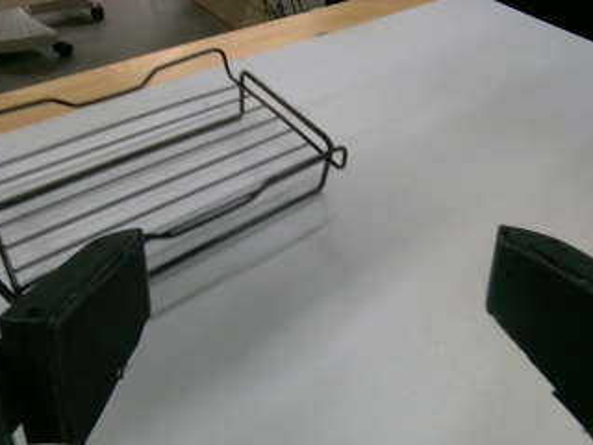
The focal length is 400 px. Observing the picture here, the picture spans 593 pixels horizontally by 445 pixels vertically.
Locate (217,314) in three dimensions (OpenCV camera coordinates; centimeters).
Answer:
(-4.5, 5.2, 22.6)

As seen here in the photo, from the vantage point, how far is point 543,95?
41.9 cm

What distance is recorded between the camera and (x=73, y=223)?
0.842ft

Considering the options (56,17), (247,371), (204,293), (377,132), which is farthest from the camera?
(56,17)

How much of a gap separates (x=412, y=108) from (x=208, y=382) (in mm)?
302

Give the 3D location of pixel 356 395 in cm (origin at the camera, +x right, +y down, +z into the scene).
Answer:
(3.0, 8.8, 20.4)

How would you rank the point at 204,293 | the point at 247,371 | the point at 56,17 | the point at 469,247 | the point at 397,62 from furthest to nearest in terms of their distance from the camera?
the point at 56,17, the point at 397,62, the point at 469,247, the point at 204,293, the point at 247,371

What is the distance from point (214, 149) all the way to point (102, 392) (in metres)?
0.266

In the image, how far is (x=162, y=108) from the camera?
346mm

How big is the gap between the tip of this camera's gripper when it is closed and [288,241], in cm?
15.1

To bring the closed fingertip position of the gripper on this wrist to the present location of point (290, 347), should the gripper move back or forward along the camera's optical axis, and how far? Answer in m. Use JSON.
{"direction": "forward", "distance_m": 0.104}

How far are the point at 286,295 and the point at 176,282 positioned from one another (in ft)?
0.215

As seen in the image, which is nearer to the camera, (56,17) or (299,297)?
(299,297)

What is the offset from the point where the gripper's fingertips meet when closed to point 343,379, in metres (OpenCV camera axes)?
(0.020, 0.074, 0.095)

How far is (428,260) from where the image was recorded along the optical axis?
10.46 inches

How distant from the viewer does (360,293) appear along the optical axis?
0.800ft

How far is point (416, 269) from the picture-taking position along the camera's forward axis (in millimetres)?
259

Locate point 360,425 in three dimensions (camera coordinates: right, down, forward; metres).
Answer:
(0.031, 0.098, 0.195)

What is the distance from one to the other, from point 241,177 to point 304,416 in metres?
0.171

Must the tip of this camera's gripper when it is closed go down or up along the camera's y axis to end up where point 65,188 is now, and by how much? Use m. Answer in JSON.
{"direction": "up", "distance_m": 0.032}

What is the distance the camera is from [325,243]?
26.7 cm

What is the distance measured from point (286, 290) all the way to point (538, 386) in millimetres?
143

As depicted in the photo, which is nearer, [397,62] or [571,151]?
[571,151]

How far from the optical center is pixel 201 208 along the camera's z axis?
27.6 cm

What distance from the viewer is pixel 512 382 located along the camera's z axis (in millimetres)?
217

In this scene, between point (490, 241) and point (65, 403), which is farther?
point (490, 241)

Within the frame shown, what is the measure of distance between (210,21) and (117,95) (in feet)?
5.565
